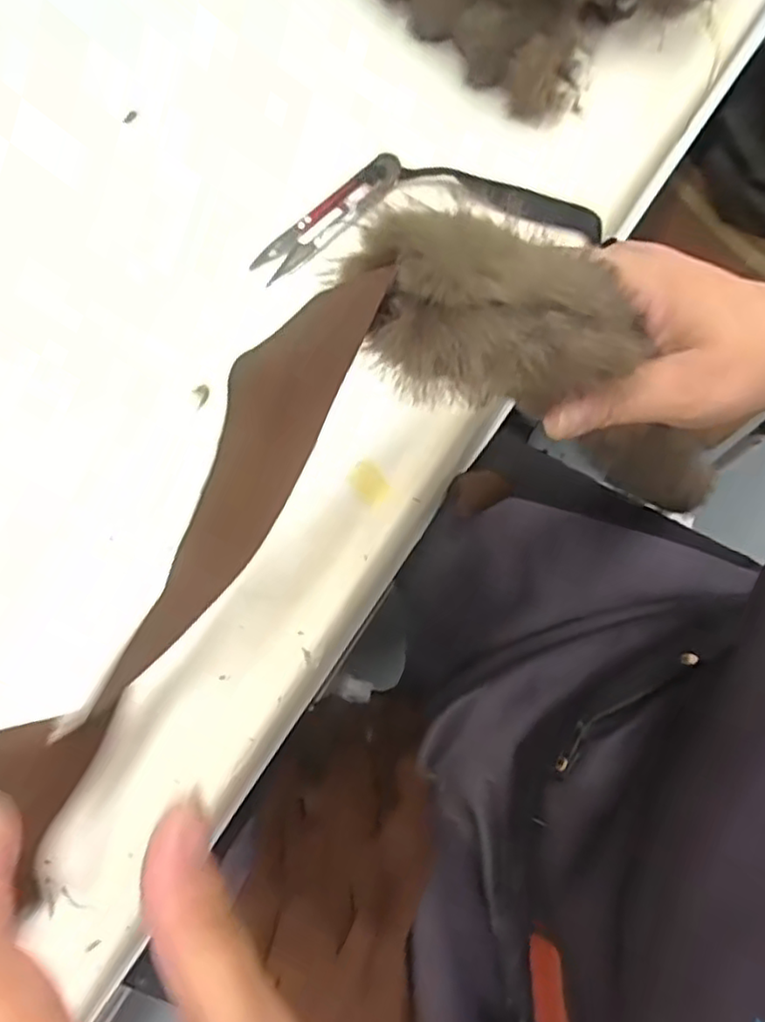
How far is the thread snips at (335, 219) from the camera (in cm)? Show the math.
Opposite edges: (252, 271), (395, 156)
Physical size ≈ 9.8 cm
Size in the image = sqrt((395 - 252)^2 + (271 - 156)^2) = 184 px
Focal length ≈ 680 px
Distance = focal length * physical size / size in the image = 680 * 9.8 / 184 = 36.2 cm
